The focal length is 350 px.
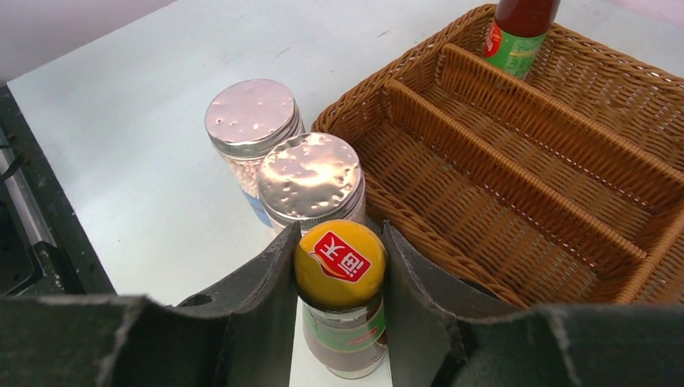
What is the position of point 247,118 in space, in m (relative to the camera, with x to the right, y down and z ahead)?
(-0.059, -0.045, 0.210)

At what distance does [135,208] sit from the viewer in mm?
363

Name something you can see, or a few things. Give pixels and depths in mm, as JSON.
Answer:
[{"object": "dark sauce bottle", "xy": [342, 278], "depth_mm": 112}]

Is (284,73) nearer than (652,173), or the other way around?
(652,173)

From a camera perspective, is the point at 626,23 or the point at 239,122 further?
the point at 626,23

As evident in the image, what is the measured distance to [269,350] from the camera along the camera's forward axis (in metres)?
0.074

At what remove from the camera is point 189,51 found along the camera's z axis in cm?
49.7

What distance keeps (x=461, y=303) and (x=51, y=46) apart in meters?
0.735

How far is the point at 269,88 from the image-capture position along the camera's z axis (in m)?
0.222

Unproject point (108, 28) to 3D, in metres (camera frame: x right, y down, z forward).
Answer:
(-0.401, -0.280, 0.583)

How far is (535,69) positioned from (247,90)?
349mm

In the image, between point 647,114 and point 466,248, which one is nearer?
point 466,248

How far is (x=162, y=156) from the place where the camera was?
39.6cm

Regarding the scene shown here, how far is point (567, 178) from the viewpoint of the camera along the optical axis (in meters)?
0.333

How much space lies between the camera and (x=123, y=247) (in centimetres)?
33.9

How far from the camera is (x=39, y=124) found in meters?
0.441

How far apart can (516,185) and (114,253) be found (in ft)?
1.239

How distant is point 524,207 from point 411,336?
0.258 meters
